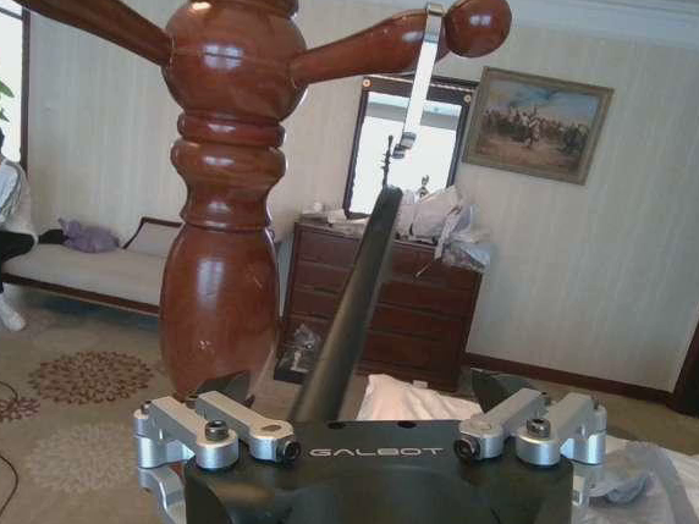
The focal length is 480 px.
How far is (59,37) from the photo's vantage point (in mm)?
3332

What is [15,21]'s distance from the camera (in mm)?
3405

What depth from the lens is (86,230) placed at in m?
3.29

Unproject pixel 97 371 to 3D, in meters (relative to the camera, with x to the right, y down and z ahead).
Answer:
(-1.335, 0.583, 2.492)

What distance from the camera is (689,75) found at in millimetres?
3033

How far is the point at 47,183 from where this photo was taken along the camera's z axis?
354.0 cm

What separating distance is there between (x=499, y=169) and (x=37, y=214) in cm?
340.3

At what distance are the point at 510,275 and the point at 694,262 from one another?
1.19m

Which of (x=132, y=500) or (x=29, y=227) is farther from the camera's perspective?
(x=29, y=227)

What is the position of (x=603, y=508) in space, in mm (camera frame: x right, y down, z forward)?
(530, 516, 1005)

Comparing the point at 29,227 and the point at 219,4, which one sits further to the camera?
the point at 29,227

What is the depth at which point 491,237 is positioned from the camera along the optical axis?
131.00 inches

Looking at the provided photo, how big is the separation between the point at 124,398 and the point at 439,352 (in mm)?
1802

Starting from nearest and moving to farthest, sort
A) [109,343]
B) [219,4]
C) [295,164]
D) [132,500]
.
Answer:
[219,4] → [132,500] → [109,343] → [295,164]

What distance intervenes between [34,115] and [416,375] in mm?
3290

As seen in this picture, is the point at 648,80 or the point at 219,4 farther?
the point at 648,80

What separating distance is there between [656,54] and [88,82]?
3.77m

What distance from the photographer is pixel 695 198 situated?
316.5 centimetres

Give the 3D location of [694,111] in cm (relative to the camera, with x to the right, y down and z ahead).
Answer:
(216.4, -94.3, 306.9)

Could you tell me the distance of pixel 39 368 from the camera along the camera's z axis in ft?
7.97

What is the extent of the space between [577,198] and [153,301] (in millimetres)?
2783

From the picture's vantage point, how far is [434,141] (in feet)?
10.49

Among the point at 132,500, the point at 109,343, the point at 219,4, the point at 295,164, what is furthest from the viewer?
the point at 295,164
